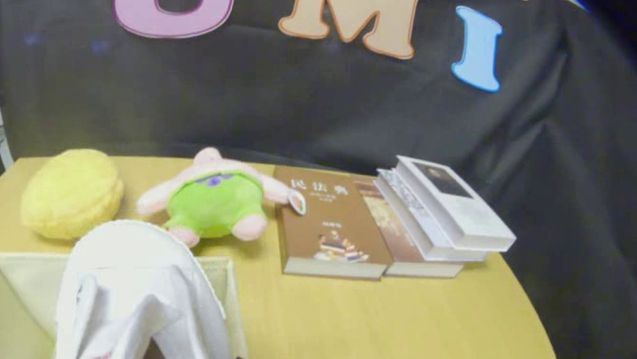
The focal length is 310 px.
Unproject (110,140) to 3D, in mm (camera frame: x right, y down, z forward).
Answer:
(-516, -143, 683)

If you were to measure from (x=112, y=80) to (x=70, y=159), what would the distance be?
330mm

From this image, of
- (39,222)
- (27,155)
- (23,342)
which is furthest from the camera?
(27,155)

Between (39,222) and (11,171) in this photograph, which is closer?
(39,222)

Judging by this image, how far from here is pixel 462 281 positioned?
0.55 m

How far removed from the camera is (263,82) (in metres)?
0.73

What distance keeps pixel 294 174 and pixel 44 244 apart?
501mm

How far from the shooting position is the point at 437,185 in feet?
2.10

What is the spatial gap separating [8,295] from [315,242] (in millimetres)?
405

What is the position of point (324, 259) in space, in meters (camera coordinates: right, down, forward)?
(0.011, 0.130, 0.439)

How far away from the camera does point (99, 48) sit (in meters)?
0.55

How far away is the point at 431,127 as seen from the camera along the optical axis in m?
0.89

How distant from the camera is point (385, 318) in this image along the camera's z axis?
418 millimetres

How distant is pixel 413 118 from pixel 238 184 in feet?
2.07

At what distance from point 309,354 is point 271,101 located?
64.6 centimetres

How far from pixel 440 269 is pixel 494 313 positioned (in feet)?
0.53

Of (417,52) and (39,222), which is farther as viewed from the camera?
(417,52)

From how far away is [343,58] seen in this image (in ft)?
2.43

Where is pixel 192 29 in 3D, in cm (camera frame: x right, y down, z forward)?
(-24.6, -41.1, 60.4)

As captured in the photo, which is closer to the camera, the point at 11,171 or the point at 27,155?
the point at 11,171

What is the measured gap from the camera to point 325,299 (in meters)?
0.42

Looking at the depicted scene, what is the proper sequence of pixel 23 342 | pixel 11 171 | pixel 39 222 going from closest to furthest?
pixel 23 342
pixel 39 222
pixel 11 171

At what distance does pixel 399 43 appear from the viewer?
2.433ft
